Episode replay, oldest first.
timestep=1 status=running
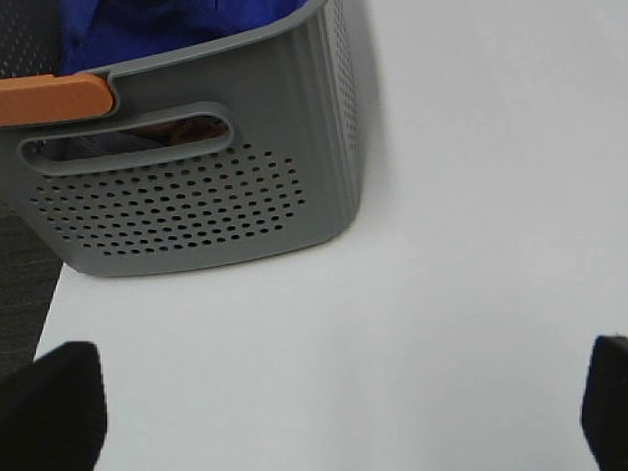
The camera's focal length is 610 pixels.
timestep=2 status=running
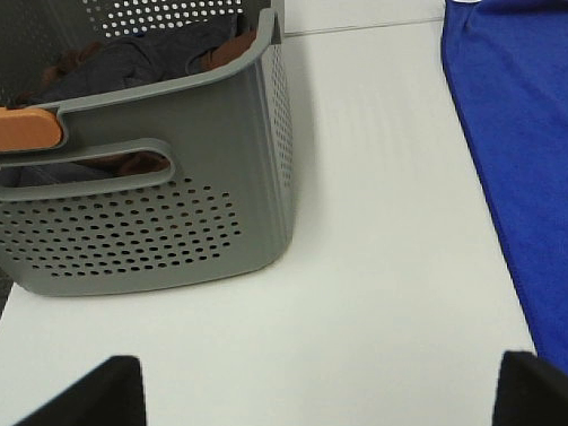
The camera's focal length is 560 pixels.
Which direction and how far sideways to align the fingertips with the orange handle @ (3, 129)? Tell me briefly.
Roughly 16.7 cm left.
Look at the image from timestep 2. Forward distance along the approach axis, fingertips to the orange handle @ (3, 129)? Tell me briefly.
20.7 cm in the pointing direction.
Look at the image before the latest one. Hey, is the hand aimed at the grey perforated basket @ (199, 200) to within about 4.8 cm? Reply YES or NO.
NO
